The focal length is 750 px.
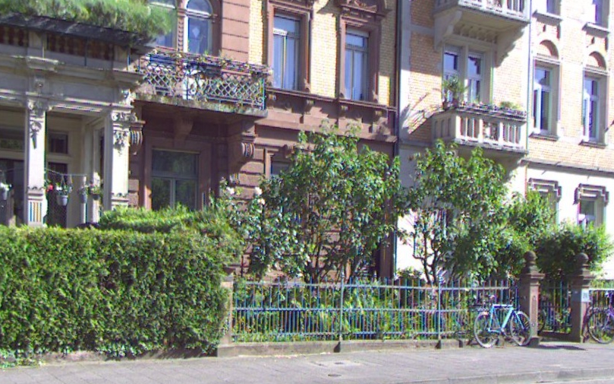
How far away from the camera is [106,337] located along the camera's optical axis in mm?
10871

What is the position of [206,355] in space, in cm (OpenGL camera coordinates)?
(-160, -248, -1162)

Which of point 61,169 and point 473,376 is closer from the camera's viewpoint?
point 473,376

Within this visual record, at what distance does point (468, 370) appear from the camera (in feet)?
38.2

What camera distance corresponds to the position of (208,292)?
38.6 feet

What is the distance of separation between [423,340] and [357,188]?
307cm

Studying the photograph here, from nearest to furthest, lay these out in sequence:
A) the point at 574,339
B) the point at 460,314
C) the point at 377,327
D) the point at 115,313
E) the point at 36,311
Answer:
the point at 36,311 → the point at 115,313 → the point at 377,327 → the point at 460,314 → the point at 574,339

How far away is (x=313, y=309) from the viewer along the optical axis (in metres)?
14.3

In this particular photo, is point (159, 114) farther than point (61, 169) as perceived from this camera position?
Yes

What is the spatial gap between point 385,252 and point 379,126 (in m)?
3.48

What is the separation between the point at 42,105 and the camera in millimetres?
14479

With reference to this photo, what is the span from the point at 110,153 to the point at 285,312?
4.80 m

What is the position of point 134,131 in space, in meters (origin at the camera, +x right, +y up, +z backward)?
(-3.93, 1.32, -16.86)

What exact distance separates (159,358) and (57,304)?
1780 mm

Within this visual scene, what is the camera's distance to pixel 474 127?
22934mm

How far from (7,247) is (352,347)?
20.9 feet

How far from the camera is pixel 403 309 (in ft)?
49.6

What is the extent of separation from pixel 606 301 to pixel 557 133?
9.99 m

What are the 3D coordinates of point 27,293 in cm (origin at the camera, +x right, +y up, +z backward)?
(-396, -136, -1013)

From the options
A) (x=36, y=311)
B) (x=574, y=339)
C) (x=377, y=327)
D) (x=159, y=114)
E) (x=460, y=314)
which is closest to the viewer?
(x=36, y=311)

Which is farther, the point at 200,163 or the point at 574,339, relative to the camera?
the point at 200,163

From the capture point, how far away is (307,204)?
54.5 feet

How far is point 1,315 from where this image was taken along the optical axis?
9.90m
